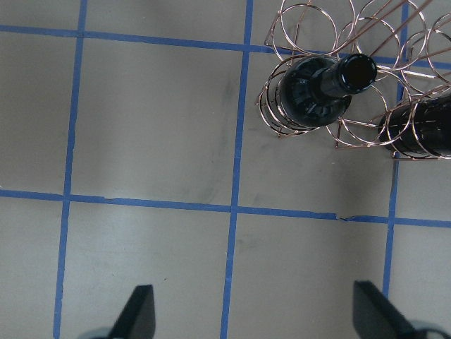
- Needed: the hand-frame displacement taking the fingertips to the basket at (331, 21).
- That's 13.4 centimeters to the right, 23.7 centimeters up and 31.8 centimeters forward.
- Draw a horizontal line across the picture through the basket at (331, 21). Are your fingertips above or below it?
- In the picture, the fingertips are below the basket at (331, 21).
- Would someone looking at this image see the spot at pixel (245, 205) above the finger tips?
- Yes.
